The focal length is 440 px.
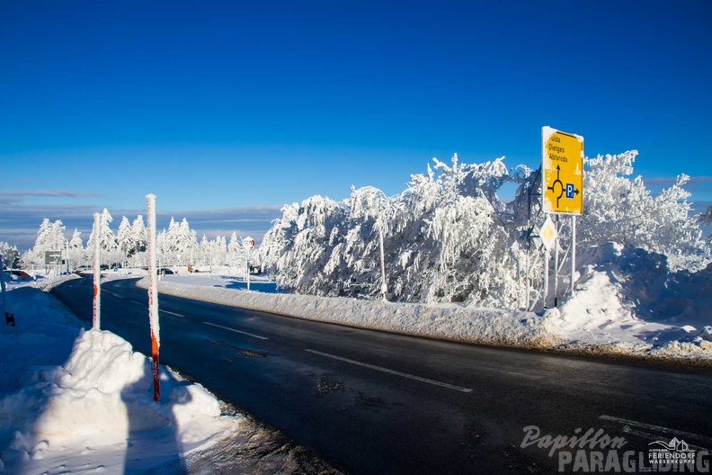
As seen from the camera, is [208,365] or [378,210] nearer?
[208,365]

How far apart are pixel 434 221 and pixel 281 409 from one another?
1123cm

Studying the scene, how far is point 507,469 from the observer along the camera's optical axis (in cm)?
417

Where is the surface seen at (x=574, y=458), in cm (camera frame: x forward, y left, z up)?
(437, -218, -220)

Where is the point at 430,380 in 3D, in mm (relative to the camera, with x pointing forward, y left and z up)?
(7340, -1241, -2384)

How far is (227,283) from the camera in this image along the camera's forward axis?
40.6m

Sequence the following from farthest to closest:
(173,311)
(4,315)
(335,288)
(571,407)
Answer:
(335,288)
(173,311)
(4,315)
(571,407)

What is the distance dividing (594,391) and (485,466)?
3069 millimetres

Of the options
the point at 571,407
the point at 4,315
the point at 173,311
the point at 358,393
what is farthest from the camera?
the point at 173,311

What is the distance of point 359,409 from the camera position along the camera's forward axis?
6008mm

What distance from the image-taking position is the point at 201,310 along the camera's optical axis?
1931 cm

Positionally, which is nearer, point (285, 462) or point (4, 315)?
point (285, 462)

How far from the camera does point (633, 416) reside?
5.34 m

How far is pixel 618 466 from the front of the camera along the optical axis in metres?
4.18

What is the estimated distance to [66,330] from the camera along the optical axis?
38.6ft

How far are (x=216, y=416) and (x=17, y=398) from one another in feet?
7.38

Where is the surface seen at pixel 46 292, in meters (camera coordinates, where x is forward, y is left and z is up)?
(30.16, 21.29, -3.80)

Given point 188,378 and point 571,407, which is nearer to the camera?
point 571,407

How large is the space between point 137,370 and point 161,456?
77.3 inches

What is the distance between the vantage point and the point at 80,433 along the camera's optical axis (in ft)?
16.4

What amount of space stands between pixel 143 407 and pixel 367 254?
1533 cm

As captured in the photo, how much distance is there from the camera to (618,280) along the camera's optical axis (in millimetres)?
12867

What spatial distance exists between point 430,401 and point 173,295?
26818mm
